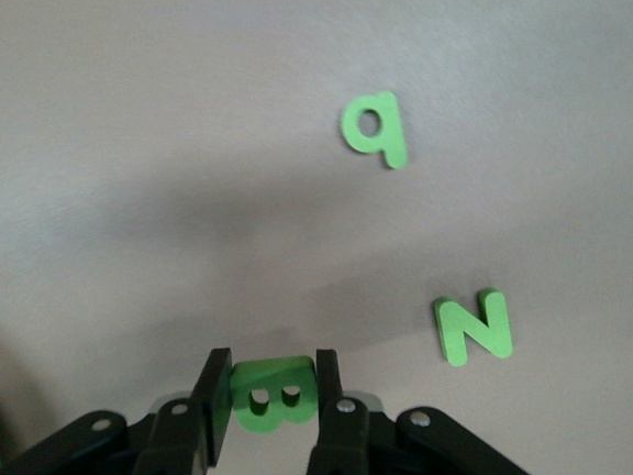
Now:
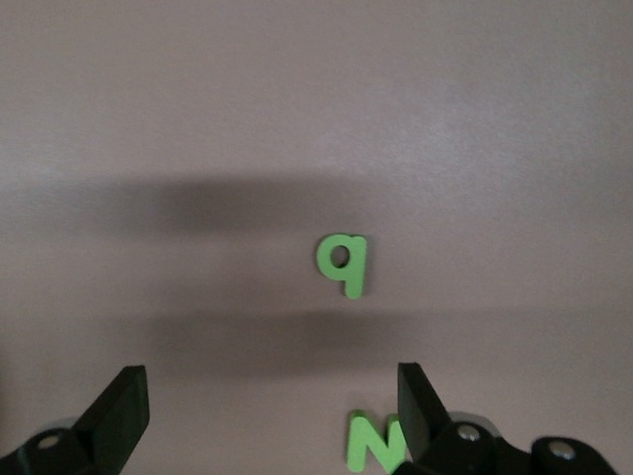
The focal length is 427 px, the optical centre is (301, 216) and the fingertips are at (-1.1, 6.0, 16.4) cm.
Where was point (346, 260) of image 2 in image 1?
[377, 124]
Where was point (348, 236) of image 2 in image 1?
[373, 96]
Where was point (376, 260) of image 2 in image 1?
[411, 113]
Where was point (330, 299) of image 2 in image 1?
[373, 179]
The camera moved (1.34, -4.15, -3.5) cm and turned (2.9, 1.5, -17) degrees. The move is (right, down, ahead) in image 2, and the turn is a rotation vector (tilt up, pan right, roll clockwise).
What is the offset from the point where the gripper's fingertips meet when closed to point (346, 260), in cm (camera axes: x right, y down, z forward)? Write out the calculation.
Same point in image 1: (377, 124)
Lens distortion: small
Without the rotation = (377, 124) rotated by (-2.9, -1.5, 17) degrees = (385, 171)
Shift in y = 171 - 260 = -89 px
Pixels from centre = 171 - 216 = -45 px
Depth = (focal length × move down - pixels from centre × move ahead) / shift = (427 × (-4.15) - (-45) × (-3.5)) / (-89) = (-1772.05 - 157.5) / (-89) = -1929.55 / (-89) = 21.7 cm
Right of the camera = (x - centre x) × depth / focal length = (346 - 301) × 21.7 / 427 = 2.3 cm
Down from the camera = (y - centre y) × depth / focal length = (260 - 216) × 21.7 / 427 = 2.2 cm
From the fingertips = (right, down, depth) - fingertips = (2.3, 2.2, 21.7) - (-1.1, 6.0, 16.4) = (3.4, -3.8, 5.3) cm
Between the fingers? no
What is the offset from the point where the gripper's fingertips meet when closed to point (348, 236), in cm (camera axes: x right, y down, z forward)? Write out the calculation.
Same point in image 1: (373, 96)
Lens distortion: small
Without the rotation = (373, 96) rotated by (-2.9, -1.5, 17) degrees = (389, 143)
Shift in y = 143 - 236 = -93 px
Pixels from centre = 143 - 216 = -73 px
Depth = (focal length × move down - pixels from centre × move ahead) / shift = (427 × (-4.15) - (-73) × (-3.5)) / (-93) = (-1772.05 - 255.5) / (-93) = -2027.55 / (-93) = 21.8 cm
Right of the camera = (x - centre x) × depth / focal length = (348 - 301) × 21.8 / 427 = 2.4 cm
Down from the camera = (y - centre y) × depth / focal length = (236 - 216) × 21.8 / 427 = 1.0 cm
From the fingertips = (right, down, depth) - fingertips = (2.4, 1.0, 21.8) - (-1.1, 6.0, 16.4) = (3.5, -5.0, 5.4) cm
Between the fingers? no
